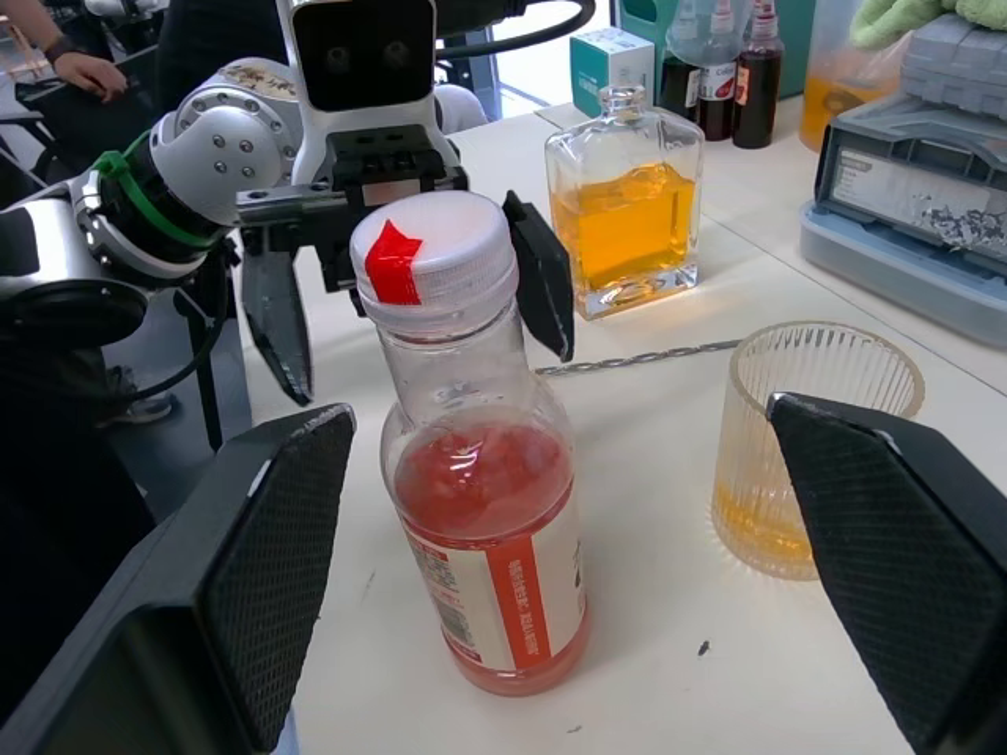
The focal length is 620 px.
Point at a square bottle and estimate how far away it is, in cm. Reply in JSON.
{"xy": [625, 213], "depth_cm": 39.1}
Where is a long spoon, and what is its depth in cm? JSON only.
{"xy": [655, 359], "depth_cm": 39.1}
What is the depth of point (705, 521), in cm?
29.8
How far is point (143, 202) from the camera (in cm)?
28.2
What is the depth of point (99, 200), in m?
0.29
